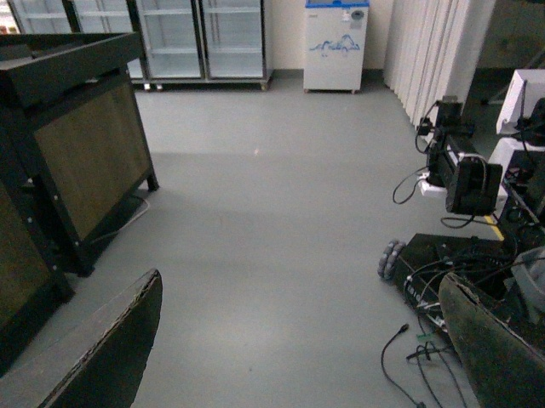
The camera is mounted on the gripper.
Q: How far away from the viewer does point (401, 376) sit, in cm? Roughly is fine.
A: 86 centimeters.
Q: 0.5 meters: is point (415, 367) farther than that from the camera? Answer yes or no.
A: Yes.
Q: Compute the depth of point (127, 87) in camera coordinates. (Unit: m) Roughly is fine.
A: 1.48 meters.
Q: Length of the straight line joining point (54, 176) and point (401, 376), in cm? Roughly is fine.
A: 119 centimeters.
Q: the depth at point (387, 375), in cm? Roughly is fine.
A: 87 centimeters.
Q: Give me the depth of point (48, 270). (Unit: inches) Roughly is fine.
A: 42 inches.
